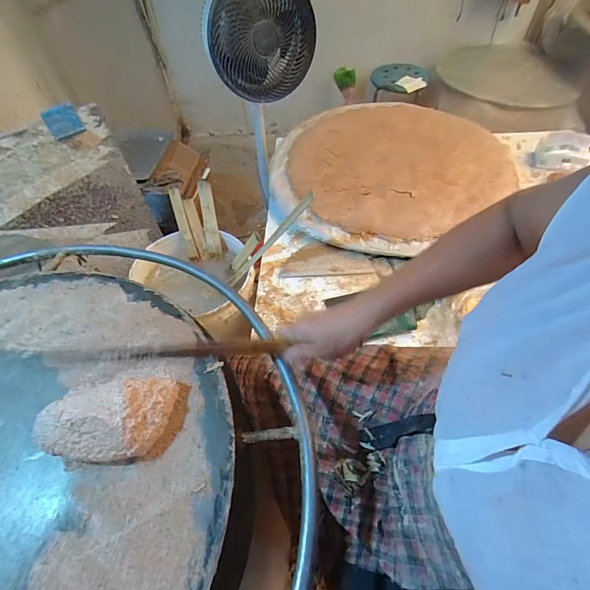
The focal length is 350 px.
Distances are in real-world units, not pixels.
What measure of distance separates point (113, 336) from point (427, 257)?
1.463ft

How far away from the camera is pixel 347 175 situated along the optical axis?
95.1 centimetres

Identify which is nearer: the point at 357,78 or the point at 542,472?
the point at 542,472

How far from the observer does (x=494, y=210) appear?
40.2cm

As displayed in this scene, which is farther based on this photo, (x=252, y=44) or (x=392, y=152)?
(x=392, y=152)

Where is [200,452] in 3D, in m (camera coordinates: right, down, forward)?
(-0.111, 0.185, 0.412)

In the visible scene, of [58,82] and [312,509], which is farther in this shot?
[58,82]

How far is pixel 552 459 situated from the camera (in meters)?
0.22

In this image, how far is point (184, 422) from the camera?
1.425 feet

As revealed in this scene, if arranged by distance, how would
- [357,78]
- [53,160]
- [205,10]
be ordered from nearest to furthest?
[53,160], [205,10], [357,78]

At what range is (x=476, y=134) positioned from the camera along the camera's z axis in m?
1.01

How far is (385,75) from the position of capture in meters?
1.85

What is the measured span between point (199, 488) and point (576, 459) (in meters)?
0.35

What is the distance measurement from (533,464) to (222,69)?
101.6 centimetres

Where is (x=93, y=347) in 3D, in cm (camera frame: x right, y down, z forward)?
(-28.7, 7.4, 49.9)

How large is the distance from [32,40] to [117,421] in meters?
1.38

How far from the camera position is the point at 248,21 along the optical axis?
2.804 ft

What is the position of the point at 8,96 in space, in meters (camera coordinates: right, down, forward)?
(-0.869, -0.602, 1.062)

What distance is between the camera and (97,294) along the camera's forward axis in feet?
1.85

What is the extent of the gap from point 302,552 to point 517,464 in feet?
0.81

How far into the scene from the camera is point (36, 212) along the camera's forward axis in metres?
0.80

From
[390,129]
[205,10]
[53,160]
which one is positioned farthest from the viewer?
[390,129]

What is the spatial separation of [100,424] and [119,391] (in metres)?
0.04
